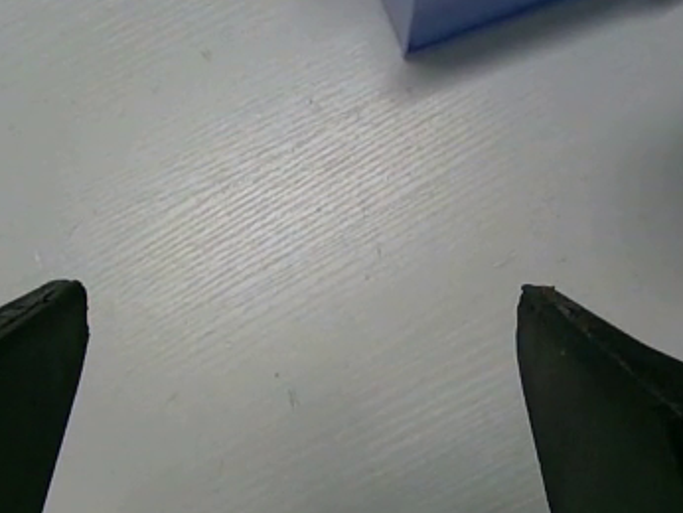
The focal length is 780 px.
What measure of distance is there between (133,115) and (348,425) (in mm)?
160

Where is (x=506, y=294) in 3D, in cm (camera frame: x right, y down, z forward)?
(6.7, 1.5, 32.1)

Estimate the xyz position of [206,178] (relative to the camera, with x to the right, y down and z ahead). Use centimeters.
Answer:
(-5.8, -3.3, 32.8)

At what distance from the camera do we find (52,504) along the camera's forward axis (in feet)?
1.03

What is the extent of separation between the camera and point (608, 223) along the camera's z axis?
32.3cm

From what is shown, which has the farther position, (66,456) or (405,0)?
(66,456)

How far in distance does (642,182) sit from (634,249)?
29 mm

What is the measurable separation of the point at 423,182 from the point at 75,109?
0.15 metres

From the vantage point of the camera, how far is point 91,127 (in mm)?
331

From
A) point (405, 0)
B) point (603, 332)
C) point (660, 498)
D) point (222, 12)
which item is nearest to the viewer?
point (660, 498)

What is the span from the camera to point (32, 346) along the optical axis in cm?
12.5

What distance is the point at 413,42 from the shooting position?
0.32 metres

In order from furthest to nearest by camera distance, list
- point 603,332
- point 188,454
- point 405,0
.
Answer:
point 188,454 → point 405,0 → point 603,332

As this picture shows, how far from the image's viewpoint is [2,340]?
113 mm

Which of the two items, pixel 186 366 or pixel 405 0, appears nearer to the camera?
pixel 405 0

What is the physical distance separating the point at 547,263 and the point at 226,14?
0.17 meters

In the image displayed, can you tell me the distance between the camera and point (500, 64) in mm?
332

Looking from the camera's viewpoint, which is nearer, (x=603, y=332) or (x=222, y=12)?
(x=603, y=332)

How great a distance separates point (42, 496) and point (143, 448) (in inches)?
7.51

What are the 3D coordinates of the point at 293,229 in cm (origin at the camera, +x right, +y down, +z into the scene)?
(-2.0, -1.1, 32.5)

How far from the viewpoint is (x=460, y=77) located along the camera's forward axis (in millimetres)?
331

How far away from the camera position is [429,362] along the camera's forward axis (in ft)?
1.04

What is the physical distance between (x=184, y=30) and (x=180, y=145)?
0.171ft
